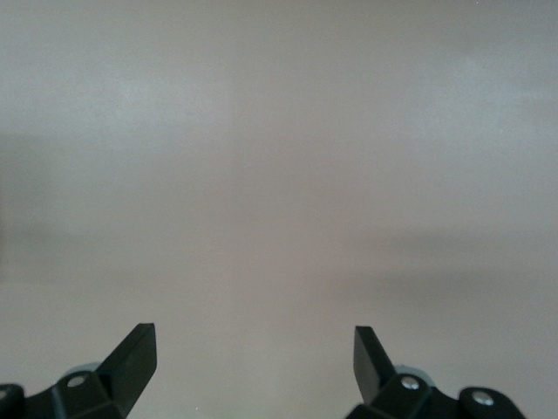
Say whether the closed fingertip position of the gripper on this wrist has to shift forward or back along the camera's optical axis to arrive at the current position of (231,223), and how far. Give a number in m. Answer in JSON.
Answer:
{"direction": "forward", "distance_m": 0.392}

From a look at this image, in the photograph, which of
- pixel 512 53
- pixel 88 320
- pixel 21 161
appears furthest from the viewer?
pixel 88 320

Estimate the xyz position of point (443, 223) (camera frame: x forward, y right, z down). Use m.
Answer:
(0.549, 0.265, 0.021)

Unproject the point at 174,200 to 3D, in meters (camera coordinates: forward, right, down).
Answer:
(0.551, -0.174, -0.017)

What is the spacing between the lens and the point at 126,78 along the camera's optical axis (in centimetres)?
52.1

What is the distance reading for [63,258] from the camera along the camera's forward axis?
0.570 metres

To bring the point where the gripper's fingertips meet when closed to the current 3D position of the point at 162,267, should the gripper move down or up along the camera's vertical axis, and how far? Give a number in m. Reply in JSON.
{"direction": "down", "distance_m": 0.036}

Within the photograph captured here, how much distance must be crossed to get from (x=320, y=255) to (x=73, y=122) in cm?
45.1

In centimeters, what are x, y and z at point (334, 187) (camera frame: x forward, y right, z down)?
(54.3, 8.5, -3.8)

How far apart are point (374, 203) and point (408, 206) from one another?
0.056 meters

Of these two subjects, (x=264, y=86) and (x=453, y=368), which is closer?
(x=264, y=86)

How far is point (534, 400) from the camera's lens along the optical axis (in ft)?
1.961

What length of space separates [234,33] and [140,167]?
0.254 m

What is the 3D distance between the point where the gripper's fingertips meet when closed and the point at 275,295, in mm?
420

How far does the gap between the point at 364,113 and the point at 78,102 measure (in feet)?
1.477

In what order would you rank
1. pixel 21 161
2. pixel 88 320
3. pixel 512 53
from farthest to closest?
pixel 88 320, pixel 21 161, pixel 512 53

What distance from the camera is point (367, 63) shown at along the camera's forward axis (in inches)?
20.15

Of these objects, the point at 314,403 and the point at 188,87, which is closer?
the point at 188,87

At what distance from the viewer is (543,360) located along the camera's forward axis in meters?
0.585

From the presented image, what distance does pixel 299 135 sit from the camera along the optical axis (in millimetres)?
531

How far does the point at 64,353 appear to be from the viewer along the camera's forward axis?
0.599m

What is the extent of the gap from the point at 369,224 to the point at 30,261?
1.890 ft

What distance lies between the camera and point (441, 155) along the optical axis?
1.746 ft

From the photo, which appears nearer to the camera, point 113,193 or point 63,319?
point 113,193

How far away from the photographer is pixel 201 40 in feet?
1.674

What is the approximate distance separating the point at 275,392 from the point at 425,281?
13.00 inches

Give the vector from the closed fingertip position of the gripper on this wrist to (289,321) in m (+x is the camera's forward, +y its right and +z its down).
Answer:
(0.418, 0.024, 0.131)
